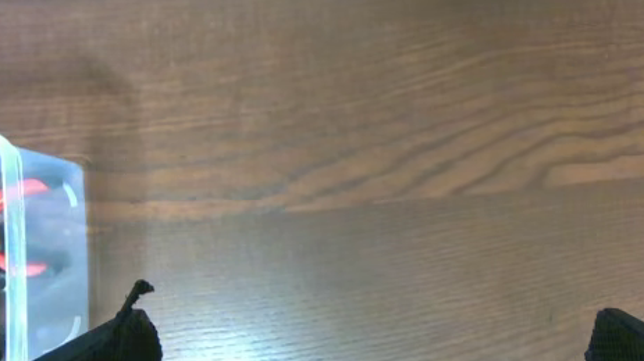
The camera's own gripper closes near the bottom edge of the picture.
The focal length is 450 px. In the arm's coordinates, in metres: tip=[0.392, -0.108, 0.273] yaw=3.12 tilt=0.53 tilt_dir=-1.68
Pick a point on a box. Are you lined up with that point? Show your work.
Box: at (29, 288)
Where the gripper would land: (355, 256)
Gap right in the picture ≈ -0.212 m
Gap up in the picture ≈ -0.017 m
Picture right, in the arm's axes = (cos(yaw), sin(yaw)) = (cos(3.12), sin(3.12)) = (-1.000, 0.022)
Picture up, in the arm's axes = (-sin(yaw), cos(yaw)) = (-0.022, -1.000)
Move = gap right × picture right + gap up × picture up = -0.212 × (-1.000, 0.022) + (-0.017) × (-0.022, -1.000) = (0.212, 0.012) m
Goal = tip + move = (0.392, -0.108) + (0.212, 0.012) = (0.604, -0.096) m
Distance to move = √(0.212² + 0.012²) = 0.212 m
Lined up (within 0.02 m)? 0.212 ≥ 0.02, so no
